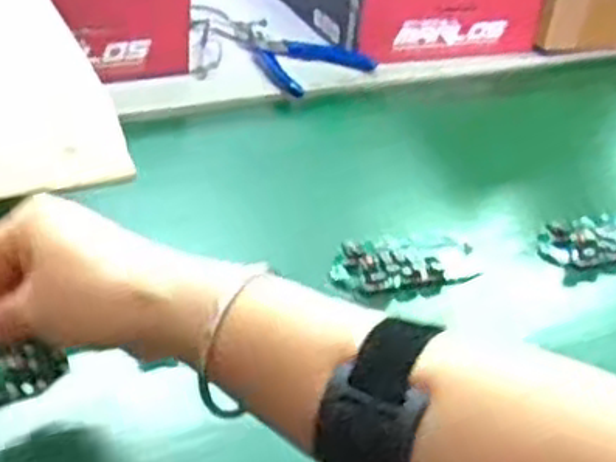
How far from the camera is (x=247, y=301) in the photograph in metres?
0.359

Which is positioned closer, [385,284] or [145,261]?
[145,261]

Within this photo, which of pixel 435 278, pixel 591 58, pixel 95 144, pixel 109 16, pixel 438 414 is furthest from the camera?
pixel 591 58

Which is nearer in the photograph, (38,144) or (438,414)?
(438,414)

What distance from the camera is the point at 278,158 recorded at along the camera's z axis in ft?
3.172

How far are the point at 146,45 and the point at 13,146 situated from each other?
9.27 inches

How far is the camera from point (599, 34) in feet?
2.995

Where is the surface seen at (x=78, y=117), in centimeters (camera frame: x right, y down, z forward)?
(-13.2, -6.5, 55.1)

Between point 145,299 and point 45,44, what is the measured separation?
28.1 cm

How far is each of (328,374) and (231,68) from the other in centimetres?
48.9

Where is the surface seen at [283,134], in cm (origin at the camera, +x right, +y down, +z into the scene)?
(-2.5, -9.6, 95.6)

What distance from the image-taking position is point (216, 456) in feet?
1.550

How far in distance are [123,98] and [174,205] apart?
0.776 ft

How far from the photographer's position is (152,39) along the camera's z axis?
2.480 feet

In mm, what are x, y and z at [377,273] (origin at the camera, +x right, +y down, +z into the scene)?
(41, 25, 580)

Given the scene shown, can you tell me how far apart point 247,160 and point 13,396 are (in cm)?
55.7

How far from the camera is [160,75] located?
0.769 metres

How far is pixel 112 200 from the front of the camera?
3.186 ft

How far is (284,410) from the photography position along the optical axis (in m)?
0.361

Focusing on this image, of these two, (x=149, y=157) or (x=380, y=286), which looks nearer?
(x=380, y=286)

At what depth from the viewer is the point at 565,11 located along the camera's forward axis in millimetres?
886

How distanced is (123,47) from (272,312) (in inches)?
17.71

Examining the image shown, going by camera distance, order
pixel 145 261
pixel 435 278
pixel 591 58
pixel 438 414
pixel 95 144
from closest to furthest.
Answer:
pixel 438 414
pixel 145 261
pixel 95 144
pixel 435 278
pixel 591 58
